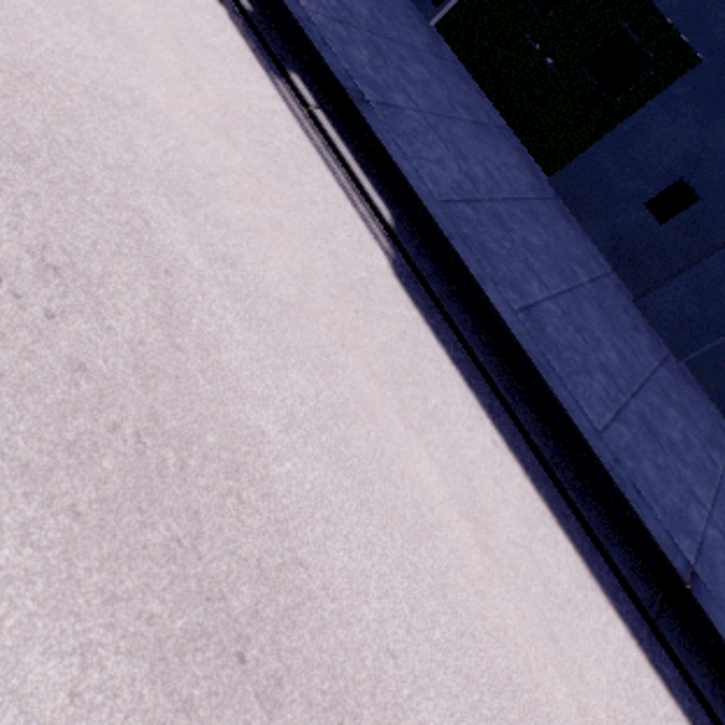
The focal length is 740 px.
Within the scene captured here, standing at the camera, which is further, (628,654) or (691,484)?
(691,484)

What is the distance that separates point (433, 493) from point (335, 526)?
39.4 inches

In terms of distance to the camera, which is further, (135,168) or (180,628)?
(135,168)

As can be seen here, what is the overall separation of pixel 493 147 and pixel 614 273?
242 centimetres

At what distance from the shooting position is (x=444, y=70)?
9878 mm

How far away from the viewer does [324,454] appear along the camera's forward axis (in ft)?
14.1

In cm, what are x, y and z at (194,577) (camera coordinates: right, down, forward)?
(-73, 89, 326)

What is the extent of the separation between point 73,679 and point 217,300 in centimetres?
217

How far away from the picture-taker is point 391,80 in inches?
314

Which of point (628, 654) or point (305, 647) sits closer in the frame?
point (305, 647)

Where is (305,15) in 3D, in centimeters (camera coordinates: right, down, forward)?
(-58, -352, 709)

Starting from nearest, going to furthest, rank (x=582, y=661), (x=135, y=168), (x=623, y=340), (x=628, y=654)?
(x=135, y=168) < (x=582, y=661) < (x=628, y=654) < (x=623, y=340)

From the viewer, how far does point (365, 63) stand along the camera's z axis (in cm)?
767

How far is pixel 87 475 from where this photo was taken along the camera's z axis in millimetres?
3110

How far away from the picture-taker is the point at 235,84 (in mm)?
5873

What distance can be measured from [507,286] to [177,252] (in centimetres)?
370

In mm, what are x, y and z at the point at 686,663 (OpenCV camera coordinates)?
(2354, 2156, 5999)

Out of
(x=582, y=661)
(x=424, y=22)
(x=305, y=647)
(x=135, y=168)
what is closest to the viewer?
(x=305, y=647)

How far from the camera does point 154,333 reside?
12.4 ft

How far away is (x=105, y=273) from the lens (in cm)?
375

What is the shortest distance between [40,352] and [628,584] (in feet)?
15.5

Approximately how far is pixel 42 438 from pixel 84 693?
96 centimetres

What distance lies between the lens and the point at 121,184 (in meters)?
4.19
